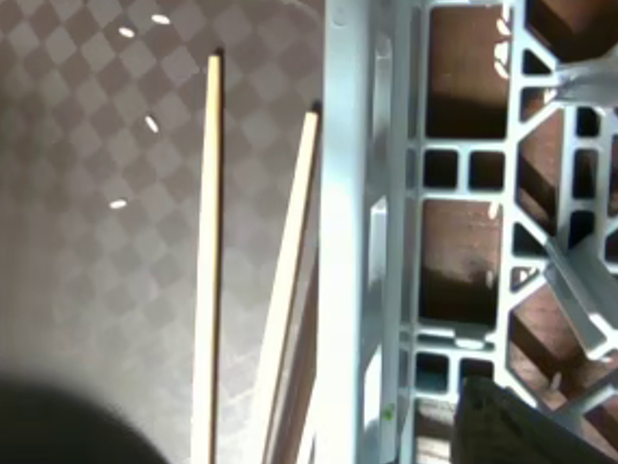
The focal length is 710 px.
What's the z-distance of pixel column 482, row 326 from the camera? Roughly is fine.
10 in
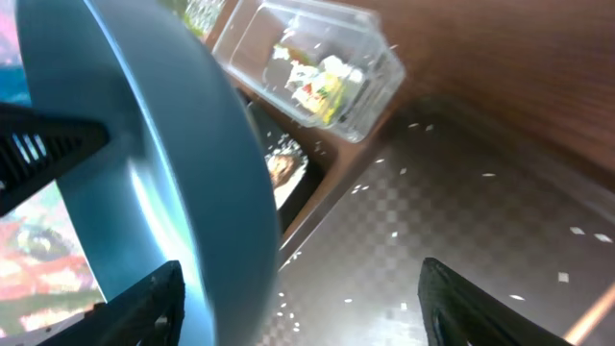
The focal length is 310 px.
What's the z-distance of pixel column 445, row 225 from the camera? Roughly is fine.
12 in
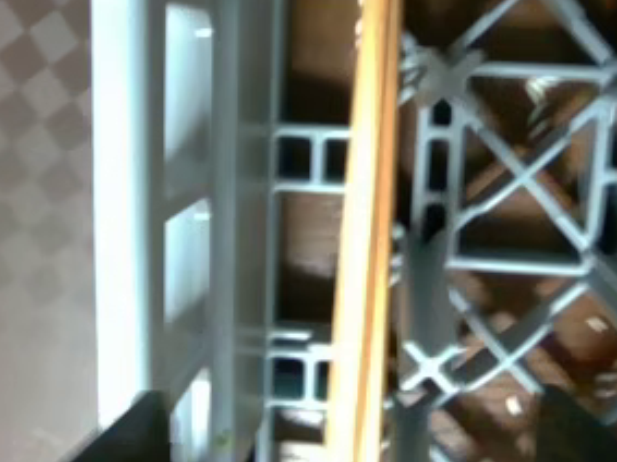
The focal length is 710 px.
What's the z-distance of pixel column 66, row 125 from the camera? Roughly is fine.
9 in
